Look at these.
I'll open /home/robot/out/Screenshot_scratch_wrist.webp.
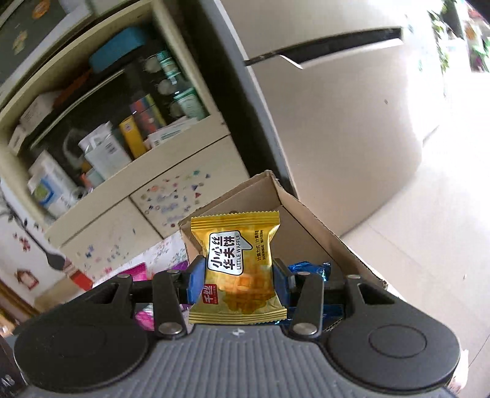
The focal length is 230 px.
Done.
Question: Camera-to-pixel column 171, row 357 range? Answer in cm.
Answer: 4.5

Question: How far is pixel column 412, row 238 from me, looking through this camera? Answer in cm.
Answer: 53.2

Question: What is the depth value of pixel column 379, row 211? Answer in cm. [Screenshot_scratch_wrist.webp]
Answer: 65.4

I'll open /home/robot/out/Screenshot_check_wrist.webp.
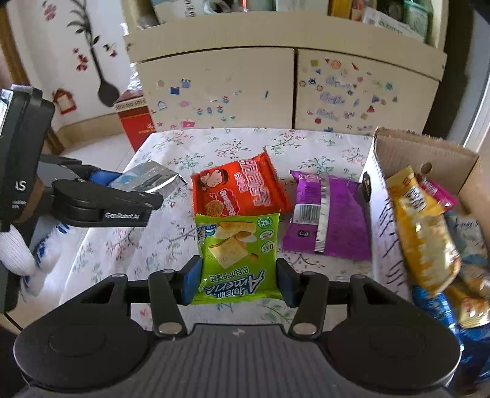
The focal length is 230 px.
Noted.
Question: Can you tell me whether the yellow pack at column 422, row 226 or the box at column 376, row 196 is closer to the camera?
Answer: yellow pack

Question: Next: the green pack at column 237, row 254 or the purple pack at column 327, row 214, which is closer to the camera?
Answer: green pack

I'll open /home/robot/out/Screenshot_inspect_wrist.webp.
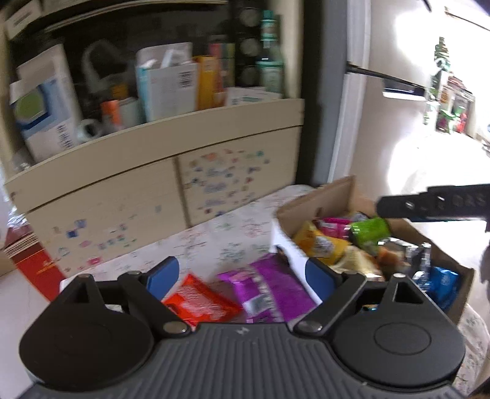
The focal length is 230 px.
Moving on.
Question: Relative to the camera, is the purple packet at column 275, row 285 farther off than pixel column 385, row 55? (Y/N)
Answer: N

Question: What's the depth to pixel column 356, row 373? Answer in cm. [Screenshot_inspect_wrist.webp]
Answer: 4.0

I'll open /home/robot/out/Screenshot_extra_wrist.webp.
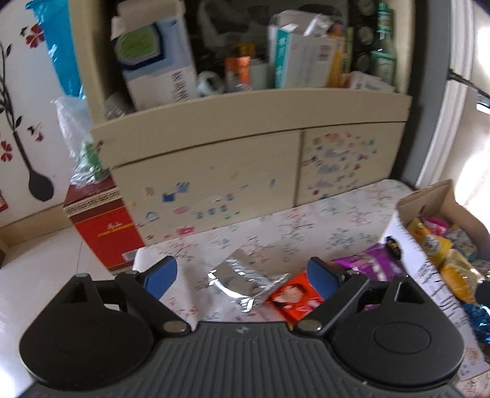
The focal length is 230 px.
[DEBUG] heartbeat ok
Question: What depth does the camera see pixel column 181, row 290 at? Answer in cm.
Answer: 28.5

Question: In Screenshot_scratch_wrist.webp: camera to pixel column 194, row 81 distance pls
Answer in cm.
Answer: 42.5

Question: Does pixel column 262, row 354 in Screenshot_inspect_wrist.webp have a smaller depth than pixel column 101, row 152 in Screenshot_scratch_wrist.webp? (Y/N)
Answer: Y

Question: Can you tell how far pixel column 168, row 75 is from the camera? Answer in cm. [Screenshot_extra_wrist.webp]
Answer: 22.7

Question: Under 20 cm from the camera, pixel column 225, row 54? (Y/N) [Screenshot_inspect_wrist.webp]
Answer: N

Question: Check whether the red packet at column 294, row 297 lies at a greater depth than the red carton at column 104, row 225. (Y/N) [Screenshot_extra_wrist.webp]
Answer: N

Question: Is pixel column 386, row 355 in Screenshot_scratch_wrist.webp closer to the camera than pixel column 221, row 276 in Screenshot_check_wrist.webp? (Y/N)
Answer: Y

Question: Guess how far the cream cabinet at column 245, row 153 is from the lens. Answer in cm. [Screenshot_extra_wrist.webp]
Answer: 30.1

